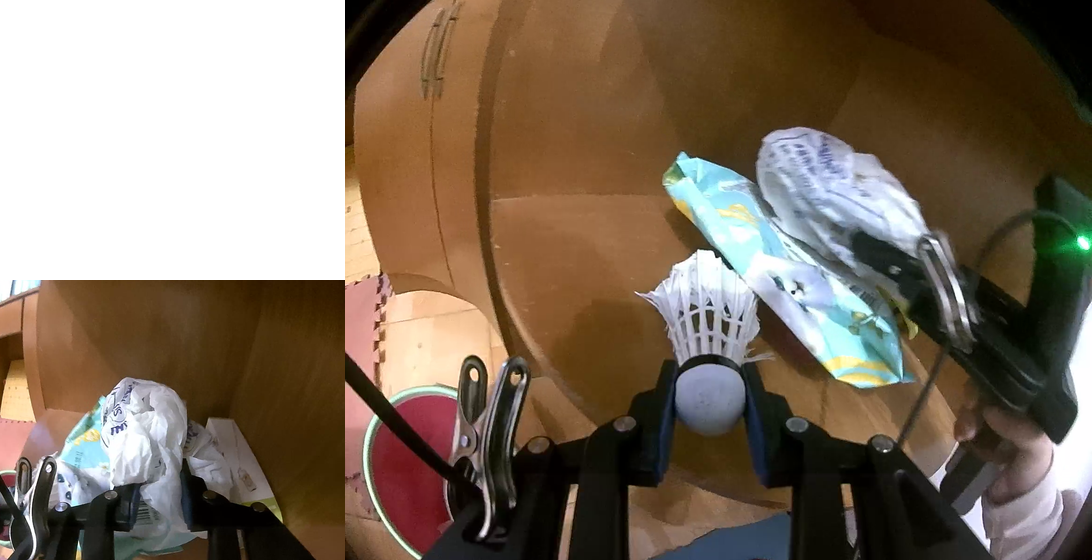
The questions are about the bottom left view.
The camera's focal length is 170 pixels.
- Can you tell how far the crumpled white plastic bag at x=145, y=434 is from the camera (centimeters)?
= 10.5
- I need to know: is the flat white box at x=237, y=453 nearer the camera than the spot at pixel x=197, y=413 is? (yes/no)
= yes
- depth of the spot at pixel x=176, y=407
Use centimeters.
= 11.7
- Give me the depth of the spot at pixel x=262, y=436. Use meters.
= 0.217
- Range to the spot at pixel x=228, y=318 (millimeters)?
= 227
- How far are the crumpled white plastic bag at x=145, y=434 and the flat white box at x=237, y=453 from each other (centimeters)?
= 15.9
